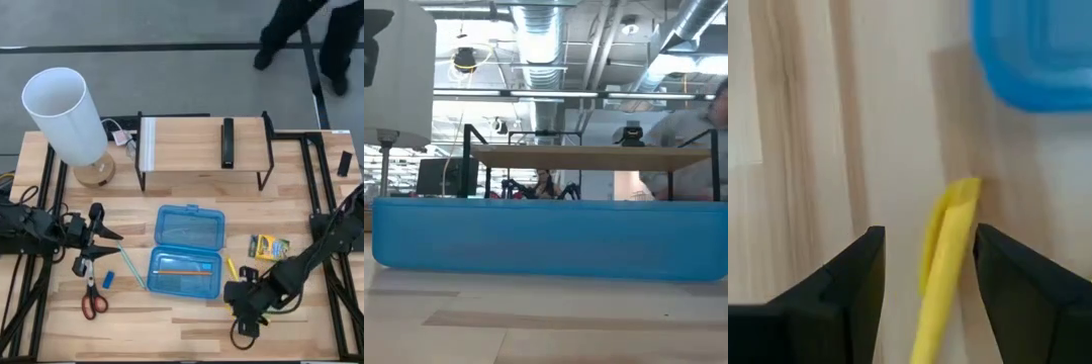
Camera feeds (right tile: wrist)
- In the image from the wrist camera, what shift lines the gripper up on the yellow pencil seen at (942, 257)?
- right: 6 mm / down: 13 mm
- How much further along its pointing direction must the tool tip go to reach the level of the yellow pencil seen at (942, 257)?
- 10 mm
